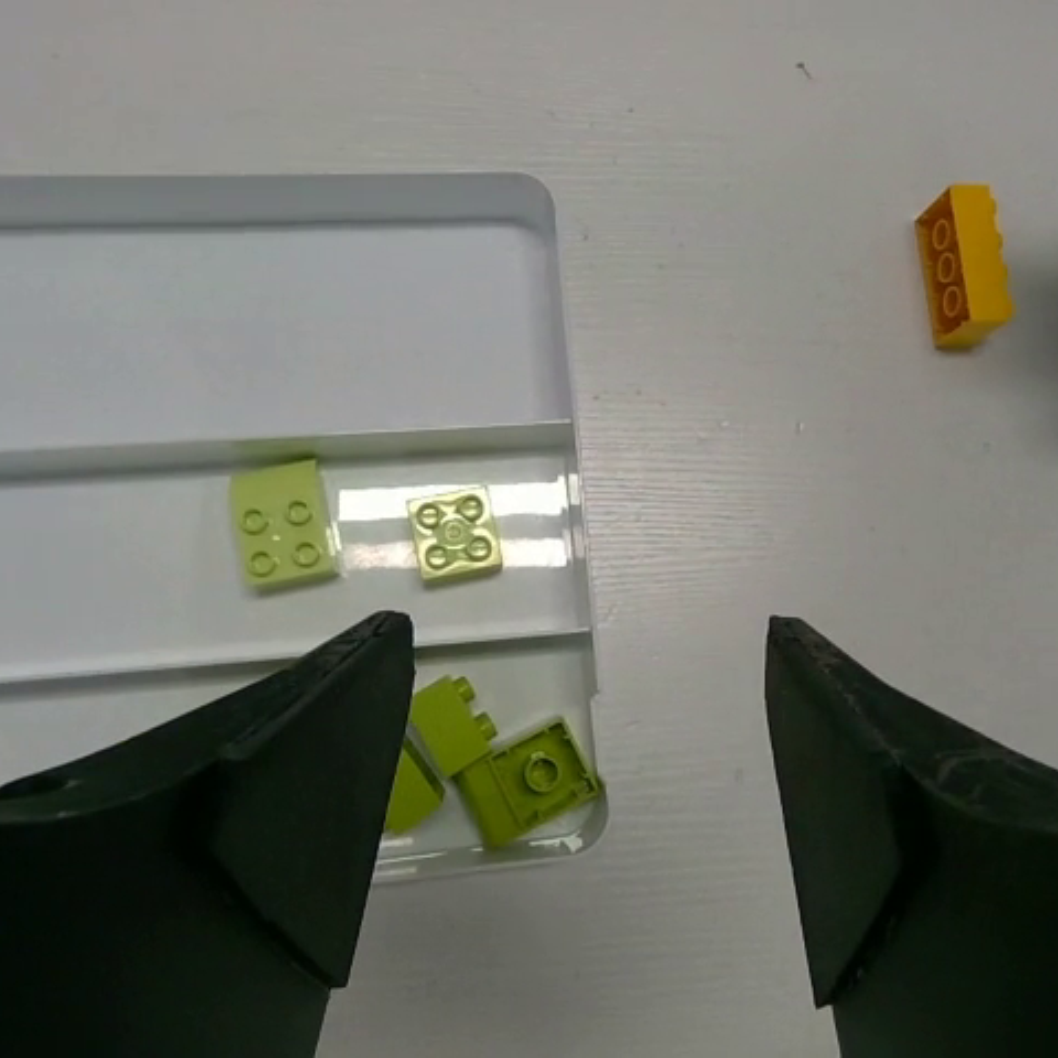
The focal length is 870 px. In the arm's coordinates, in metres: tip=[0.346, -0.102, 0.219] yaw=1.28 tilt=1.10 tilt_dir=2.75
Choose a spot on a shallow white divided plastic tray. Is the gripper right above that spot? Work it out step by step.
Shallow white divided plastic tray: at (144, 340)
Going straight down, the gripper lands at: (510, 683)
Offset right in the picture ≈ -0.150 m
Offset up in the picture ≈ 0.134 m
Picture right, in the arm's axes = (cos(yaw), sin(yaw)) = (cos(1.28), sin(1.28)) = (0.287, 0.958)
Picture up, in the arm's axes = (-sin(yaw), cos(yaw)) = (-0.958, 0.287)
Move = offset right × picture right + offset up × picture up = -0.150 × (0.287, 0.958) + 0.134 × (-0.958, 0.287) = (-0.171, -0.105) m
Goal = tip + move = (0.346, -0.102) + (-0.171, -0.105) = (0.175, -0.207) m
Distance to move = √((-0.171)² + (-0.105)²) = 0.201 m
Lined up (within 0.02 m)? 0.201 ≥ 0.02, so no
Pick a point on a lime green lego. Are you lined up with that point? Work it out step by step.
Lime green lego: at (276, 501)
Going straight down, the gripper lands at: (510, 683)
Offset right in the picture ≈ -0.090 m
Offset up in the picture ≈ 0.066 m
Picture right, in the arm's axes = (cos(yaw), sin(yaw)) = (cos(1.28), sin(1.28)) = (0.287, 0.958)
Picture up, in the arm's axes = (-sin(yaw), cos(yaw)) = (-0.958, 0.287)
Move = offset right × picture right + offset up × picture up = -0.090 × (0.287, 0.958) + 0.066 × (-0.958, 0.287) = (-0.089, -0.067) m
Goal = tip + move = (0.346, -0.102) + (-0.089, -0.067) = (0.257, -0.169) m
Distance to move = √((-0.089)² + (-0.067)²) = 0.111 m
Lined up (within 0.02 m)? 0.111 ≥ 0.02, so no
